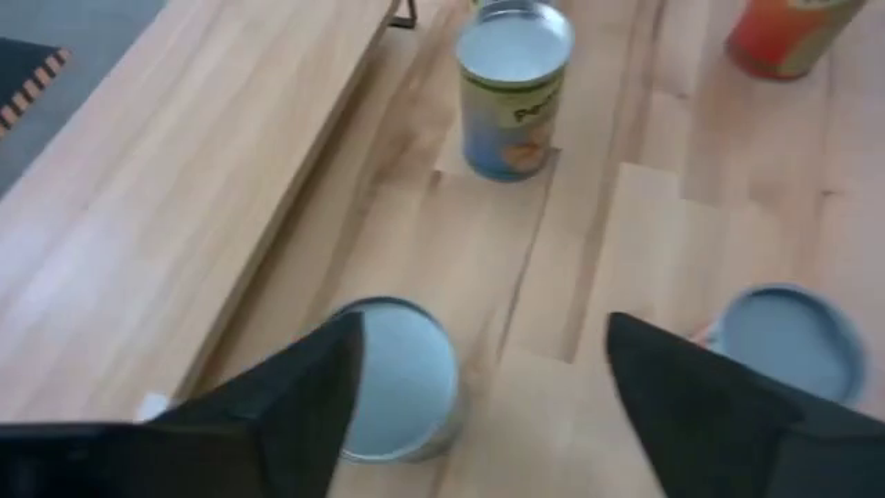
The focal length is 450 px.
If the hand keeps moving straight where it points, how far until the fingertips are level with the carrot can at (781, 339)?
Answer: 10.0 centimetres
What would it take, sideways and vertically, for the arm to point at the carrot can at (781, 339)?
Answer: Right 16.0 centimetres and down 6.2 centimetres
